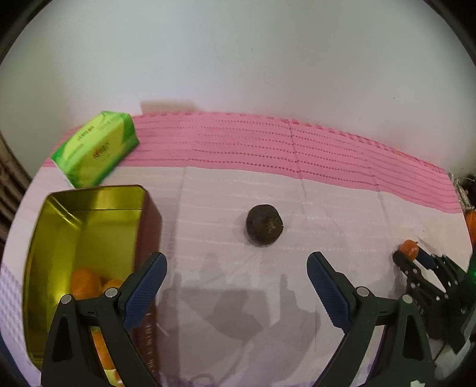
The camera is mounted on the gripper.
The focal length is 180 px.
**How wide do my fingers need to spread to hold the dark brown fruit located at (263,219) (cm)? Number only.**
3.6

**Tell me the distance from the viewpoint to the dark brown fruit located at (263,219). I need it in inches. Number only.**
6.7

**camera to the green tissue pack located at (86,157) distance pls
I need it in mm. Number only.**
179

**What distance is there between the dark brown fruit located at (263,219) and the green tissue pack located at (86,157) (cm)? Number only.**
23.8

